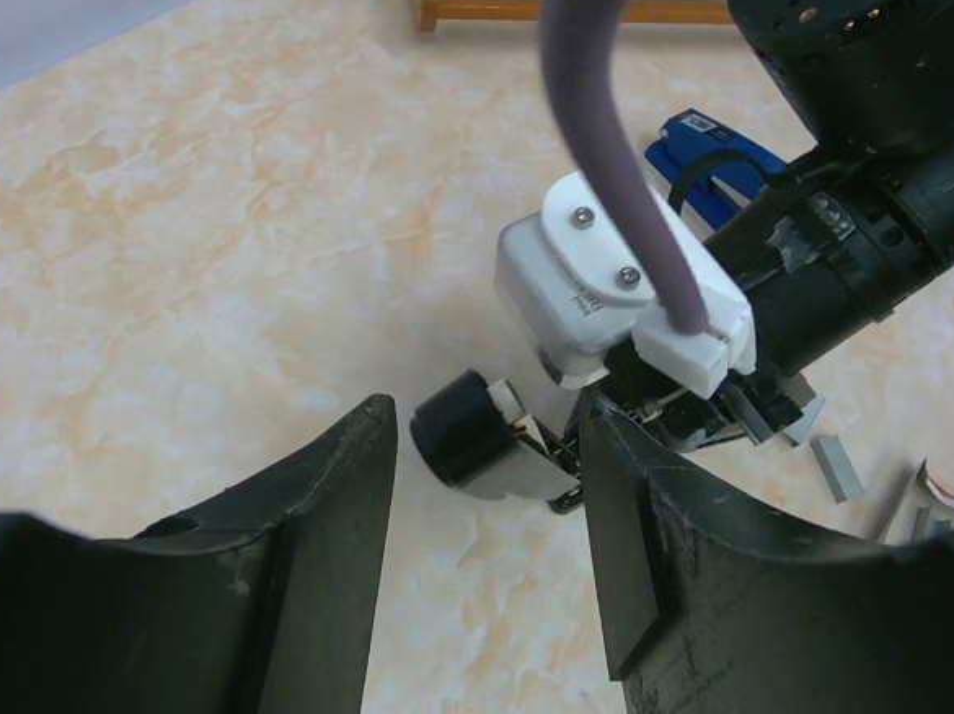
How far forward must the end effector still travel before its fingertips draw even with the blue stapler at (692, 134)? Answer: 26.6 centimeters
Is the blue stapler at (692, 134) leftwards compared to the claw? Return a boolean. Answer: false
